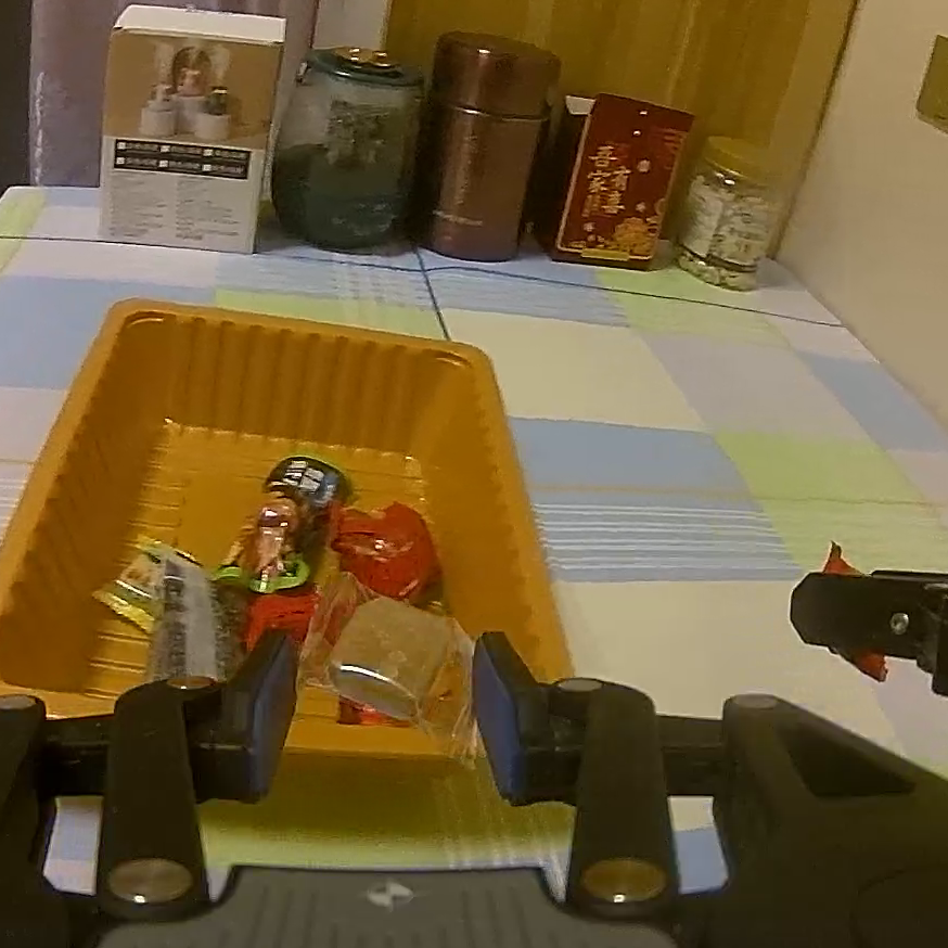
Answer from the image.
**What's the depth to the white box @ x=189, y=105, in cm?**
56.5 centimeters

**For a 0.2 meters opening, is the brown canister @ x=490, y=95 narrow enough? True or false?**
True

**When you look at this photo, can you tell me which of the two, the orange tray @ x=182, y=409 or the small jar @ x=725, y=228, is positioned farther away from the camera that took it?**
The small jar

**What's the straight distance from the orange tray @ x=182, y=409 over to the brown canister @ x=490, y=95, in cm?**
38.5 centimeters

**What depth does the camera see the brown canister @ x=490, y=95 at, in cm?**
63.0 centimeters

